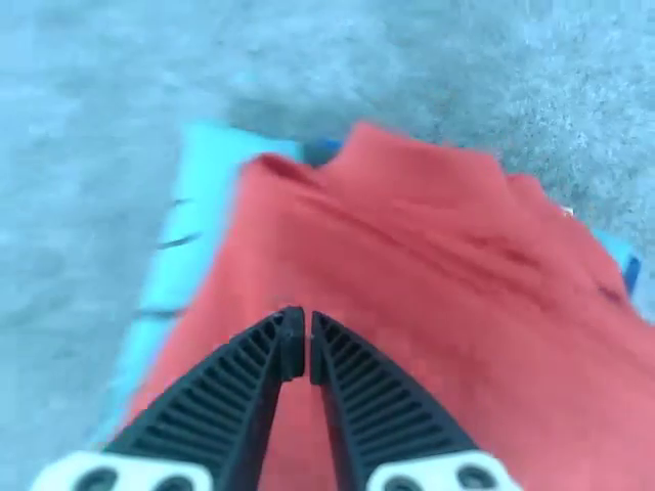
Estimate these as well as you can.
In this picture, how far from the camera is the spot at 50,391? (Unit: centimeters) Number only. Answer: 17.9
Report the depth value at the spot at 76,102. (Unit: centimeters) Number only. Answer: 18.4
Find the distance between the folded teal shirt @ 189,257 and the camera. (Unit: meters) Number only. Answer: 0.152
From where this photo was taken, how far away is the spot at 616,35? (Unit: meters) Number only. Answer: 0.227
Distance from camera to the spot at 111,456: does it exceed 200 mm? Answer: No.
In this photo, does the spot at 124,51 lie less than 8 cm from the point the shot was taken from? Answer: No.
